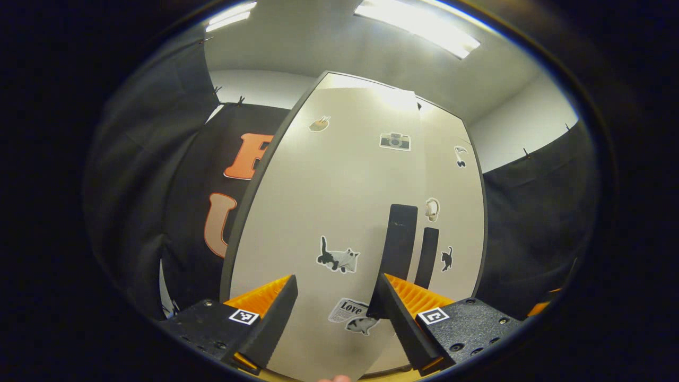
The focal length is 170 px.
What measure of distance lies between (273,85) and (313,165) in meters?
1.621

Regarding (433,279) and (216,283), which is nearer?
(433,279)

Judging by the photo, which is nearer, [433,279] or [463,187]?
[433,279]

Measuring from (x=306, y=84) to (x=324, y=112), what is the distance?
4.898 ft

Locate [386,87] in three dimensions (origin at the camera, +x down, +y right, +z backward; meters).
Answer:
(-0.378, 0.154, -0.417)

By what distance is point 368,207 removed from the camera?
0.255 meters

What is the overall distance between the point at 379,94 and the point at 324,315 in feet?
1.861

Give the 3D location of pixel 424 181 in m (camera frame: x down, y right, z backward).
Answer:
(-0.025, 0.160, -0.285)

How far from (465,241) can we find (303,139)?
0.391 meters

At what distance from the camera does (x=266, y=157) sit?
0.890 feet

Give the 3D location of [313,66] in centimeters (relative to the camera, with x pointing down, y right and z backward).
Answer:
(-153.9, -26.0, -131.0)

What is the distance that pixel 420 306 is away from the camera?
0.250ft

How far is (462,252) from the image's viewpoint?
249 millimetres

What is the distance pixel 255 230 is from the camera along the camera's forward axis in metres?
0.225

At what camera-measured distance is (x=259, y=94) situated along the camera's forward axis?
3.852 ft

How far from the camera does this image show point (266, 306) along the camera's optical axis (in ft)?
0.265

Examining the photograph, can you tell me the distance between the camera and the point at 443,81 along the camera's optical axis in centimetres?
107.3

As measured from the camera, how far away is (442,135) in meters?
0.360

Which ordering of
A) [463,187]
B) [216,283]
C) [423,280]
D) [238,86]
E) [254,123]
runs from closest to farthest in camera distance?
[423,280] < [463,187] < [216,283] < [254,123] < [238,86]

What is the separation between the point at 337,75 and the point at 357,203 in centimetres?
46.7

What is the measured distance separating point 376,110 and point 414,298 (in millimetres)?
406

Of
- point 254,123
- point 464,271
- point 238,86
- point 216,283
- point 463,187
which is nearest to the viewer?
point 464,271

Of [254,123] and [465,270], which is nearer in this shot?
[465,270]
